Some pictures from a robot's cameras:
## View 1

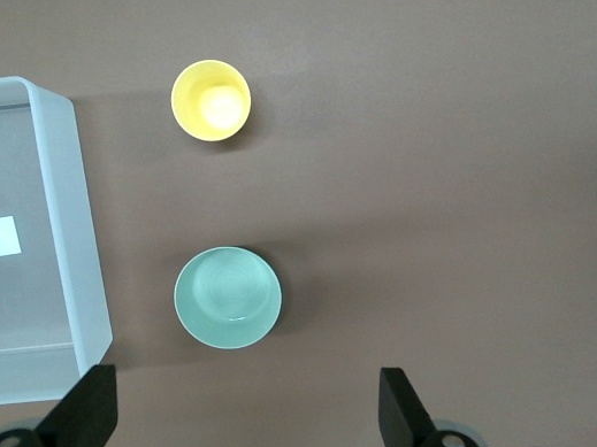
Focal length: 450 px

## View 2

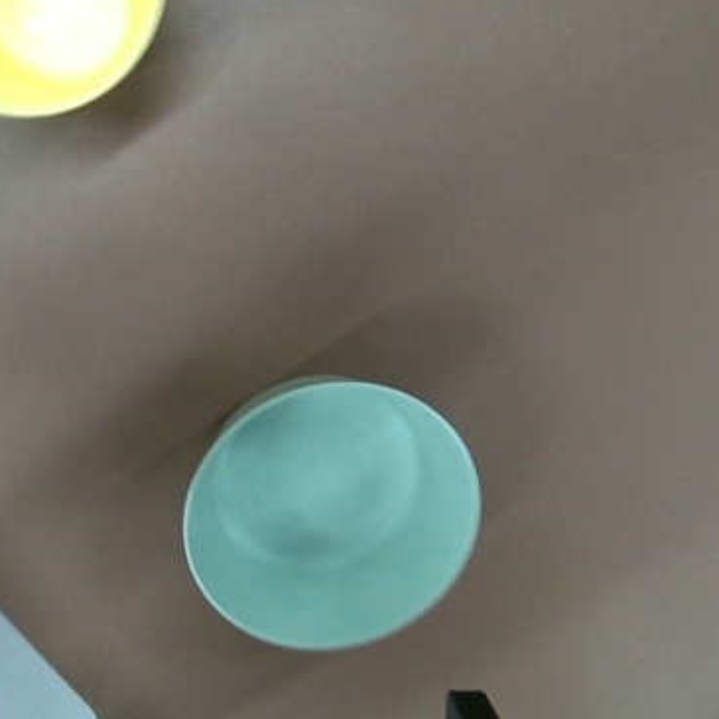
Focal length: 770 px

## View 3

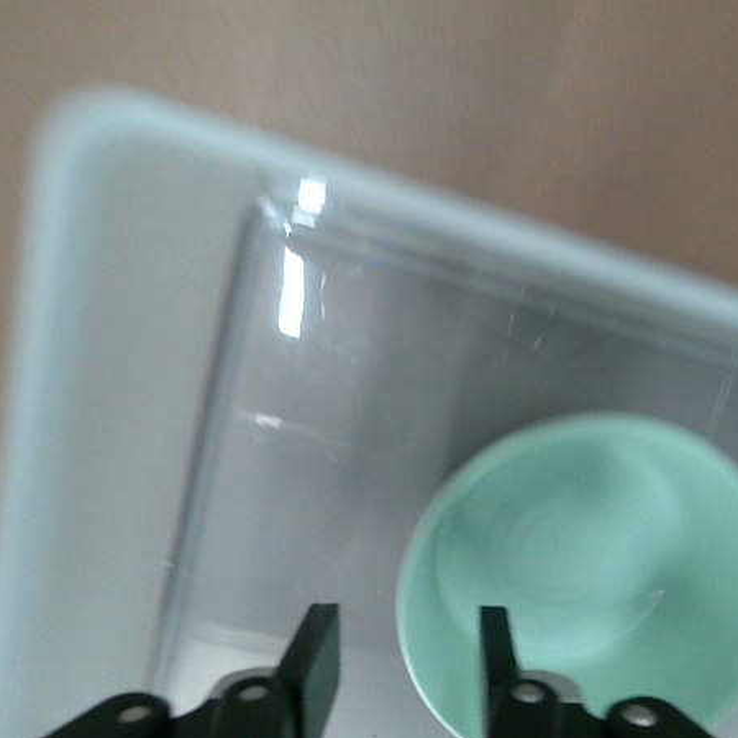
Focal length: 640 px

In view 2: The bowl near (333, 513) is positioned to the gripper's right.
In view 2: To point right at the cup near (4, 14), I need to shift 7.8 centimeters left and 18.6 centimeters up.
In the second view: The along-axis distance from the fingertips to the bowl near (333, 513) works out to 17.2 centimeters.
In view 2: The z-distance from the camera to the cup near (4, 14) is 25.0 centimeters.
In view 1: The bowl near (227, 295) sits 37.2 centimeters from the gripper's fingertips.
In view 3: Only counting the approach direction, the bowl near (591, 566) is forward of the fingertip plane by 7.4 centimeters.
